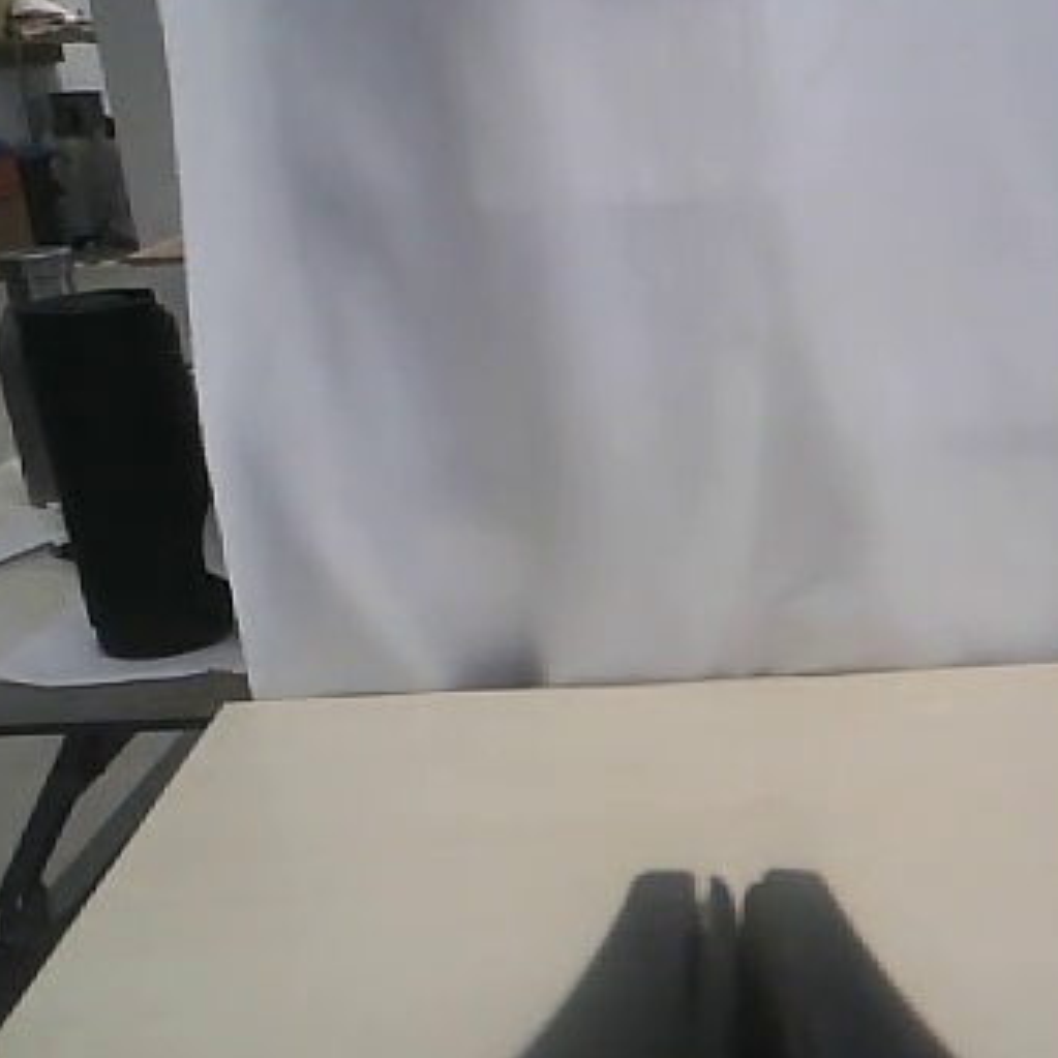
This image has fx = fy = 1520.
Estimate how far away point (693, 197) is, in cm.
59.3
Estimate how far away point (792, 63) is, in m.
0.572
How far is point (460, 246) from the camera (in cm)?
59.9
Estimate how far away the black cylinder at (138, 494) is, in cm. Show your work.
Physical size ≈ 17.9 cm
Edge pixels: (88, 292), (179, 653)
Apparent size = √((179 − 88)² + (653 − 292)²) = 372 px
Depth = focal length × physical size / apparent size = 1520 × 17.9 / 372 = 73.1 cm
